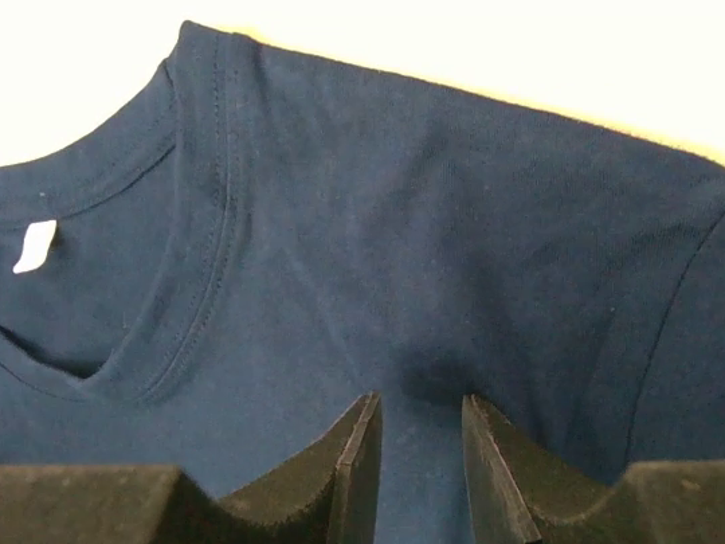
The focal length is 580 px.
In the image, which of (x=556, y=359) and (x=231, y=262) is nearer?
(x=556, y=359)

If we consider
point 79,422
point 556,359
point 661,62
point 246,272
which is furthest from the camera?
point 79,422

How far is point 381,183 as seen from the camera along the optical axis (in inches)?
5.90

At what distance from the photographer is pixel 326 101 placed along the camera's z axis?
0.156 meters

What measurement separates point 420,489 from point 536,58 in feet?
0.380

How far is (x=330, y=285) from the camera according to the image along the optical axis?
0.538ft

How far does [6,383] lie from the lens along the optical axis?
260mm

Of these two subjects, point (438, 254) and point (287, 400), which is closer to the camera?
point (438, 254)

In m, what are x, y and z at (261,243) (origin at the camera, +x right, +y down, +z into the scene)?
(-0.029, -0.008, 0.176)

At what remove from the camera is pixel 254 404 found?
188 mm

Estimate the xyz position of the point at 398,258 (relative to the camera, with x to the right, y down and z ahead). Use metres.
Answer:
(0.009, -0.003, 0.150)

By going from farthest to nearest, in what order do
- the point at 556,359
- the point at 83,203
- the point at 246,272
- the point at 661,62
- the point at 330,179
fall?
the point at 83,203 > the point at 246,272 > the point at 330,179 > the point at 556,359 > the point at 661,62

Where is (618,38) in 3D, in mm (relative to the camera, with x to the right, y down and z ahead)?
(54, -49, 117)

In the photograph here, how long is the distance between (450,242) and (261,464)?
10.0cm

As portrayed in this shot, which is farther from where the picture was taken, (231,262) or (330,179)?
(231,262)

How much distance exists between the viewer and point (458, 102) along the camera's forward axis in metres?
0.136

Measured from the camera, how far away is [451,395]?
0.150 meters

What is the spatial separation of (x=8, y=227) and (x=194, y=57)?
0.118 m

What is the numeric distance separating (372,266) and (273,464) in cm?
7.7

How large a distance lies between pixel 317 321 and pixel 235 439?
2.20 inches

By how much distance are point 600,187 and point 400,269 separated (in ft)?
0.176

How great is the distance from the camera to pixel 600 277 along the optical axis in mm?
125

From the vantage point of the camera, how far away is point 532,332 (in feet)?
0.446
